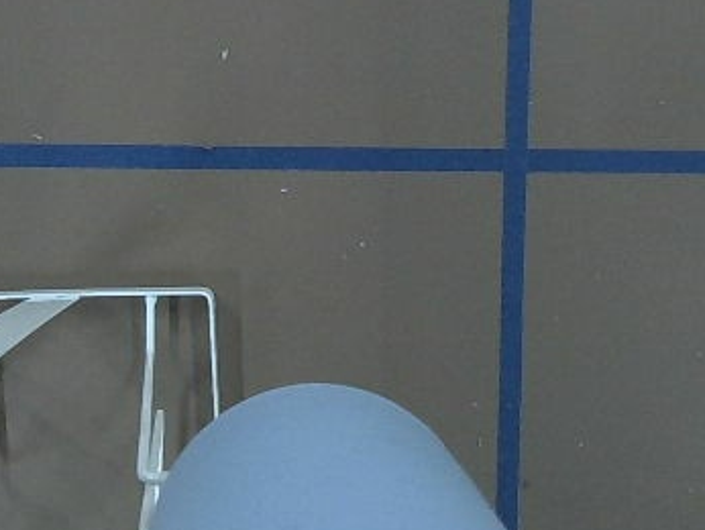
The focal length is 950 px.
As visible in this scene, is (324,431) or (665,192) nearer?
(324,431)

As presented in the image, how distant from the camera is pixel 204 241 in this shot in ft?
1.324

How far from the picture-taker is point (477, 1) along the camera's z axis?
404 mm

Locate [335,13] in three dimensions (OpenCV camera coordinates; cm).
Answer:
(-0.7, -10.6, 39.9)

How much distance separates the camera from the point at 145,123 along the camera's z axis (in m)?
0.397

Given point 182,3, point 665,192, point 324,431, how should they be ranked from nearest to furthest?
point 324,431 → point 182,3 → point 665,192

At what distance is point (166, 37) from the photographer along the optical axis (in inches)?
15.52

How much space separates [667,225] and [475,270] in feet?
0.284

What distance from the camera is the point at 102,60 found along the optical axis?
1.289 feet

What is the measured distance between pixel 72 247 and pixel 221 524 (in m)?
0.264

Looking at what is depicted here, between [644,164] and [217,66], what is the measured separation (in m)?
0.189

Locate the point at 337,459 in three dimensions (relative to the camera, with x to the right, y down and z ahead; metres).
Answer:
(-0.003, 0.034, 0.167)

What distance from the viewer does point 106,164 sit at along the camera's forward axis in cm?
39.7

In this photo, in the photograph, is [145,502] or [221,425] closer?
[221,425]

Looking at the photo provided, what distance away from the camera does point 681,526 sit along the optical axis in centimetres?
43.4

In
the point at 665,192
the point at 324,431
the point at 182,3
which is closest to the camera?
the point at 324,431

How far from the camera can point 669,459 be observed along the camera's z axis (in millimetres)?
431

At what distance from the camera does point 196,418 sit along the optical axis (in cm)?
40.8

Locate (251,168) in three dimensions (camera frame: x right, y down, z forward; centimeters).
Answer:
(-4.3, -4.1, 40.2)

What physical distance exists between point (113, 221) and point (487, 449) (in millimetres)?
192

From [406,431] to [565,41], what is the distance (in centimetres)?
26.9

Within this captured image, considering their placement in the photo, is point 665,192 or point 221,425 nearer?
point 221,425

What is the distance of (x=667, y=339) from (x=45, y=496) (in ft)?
0.925
